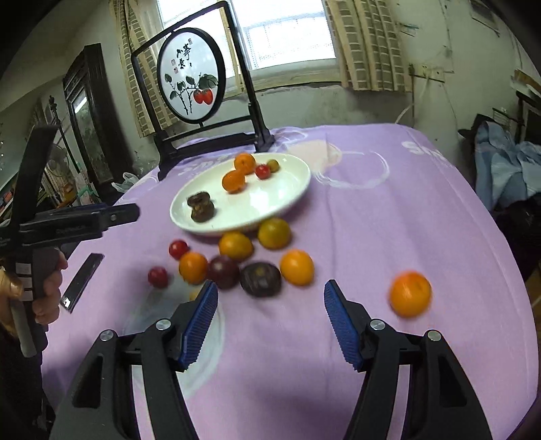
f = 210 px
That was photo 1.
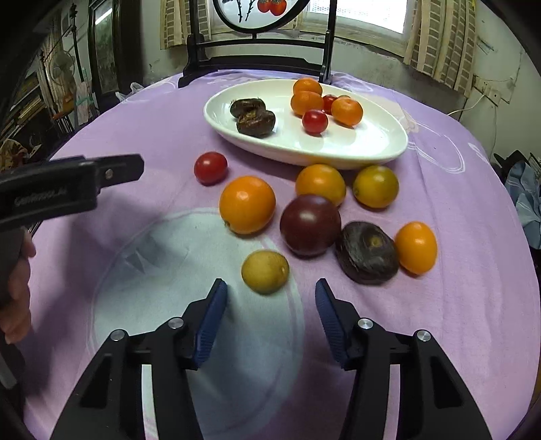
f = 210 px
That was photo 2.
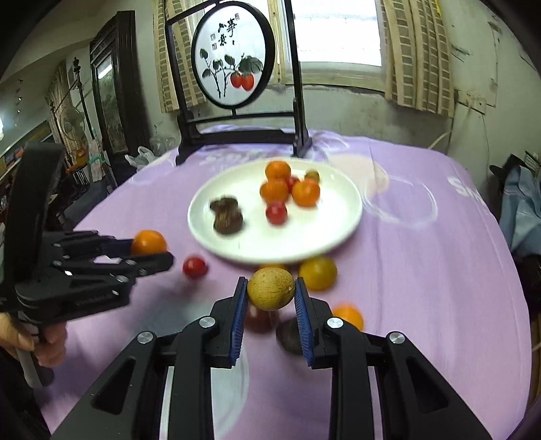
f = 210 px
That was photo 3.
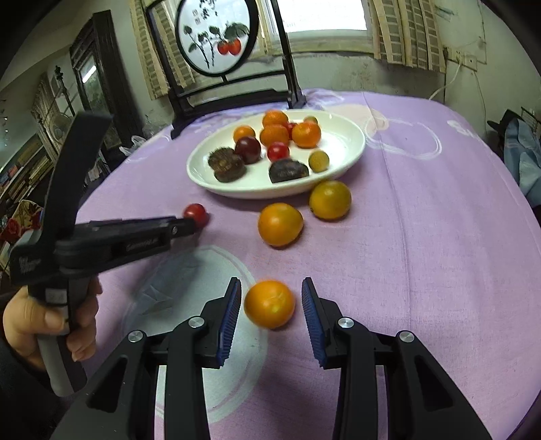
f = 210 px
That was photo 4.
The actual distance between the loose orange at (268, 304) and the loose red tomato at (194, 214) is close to 0.14 meters.
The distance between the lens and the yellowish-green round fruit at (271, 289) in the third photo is 0.11 meters.
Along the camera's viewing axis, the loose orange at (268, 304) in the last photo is 0.12 meters out.
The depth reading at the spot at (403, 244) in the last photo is 0.16 meters.
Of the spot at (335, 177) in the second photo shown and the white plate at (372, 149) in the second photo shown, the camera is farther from the white plate at (372, 149) in the second photo shown.
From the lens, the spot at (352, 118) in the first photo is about 0.94 meters away.
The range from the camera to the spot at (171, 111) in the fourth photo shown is 1.18 meters.
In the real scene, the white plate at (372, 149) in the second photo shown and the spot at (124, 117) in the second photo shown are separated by 0.43 meters, point to point.
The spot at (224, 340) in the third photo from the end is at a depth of 0.11 meters.
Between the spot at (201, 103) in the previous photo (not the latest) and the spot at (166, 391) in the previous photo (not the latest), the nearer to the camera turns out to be the spot at (166, 391) in the previous photo (not the latest).
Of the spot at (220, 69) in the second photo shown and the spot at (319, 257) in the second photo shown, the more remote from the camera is the spot at (220, 69) in the second photo shown.
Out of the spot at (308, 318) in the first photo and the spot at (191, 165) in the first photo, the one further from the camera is the spot at (191, 165) in the first photo.
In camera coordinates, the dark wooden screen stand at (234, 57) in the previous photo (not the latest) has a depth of 0.35 meters.
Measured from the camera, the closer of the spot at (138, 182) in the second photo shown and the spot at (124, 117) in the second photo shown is the spot at (138, 182) in the second photo shown.
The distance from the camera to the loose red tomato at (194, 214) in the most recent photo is 0.22 meters.
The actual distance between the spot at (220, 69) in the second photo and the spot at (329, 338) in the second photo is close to 0.59 meters.
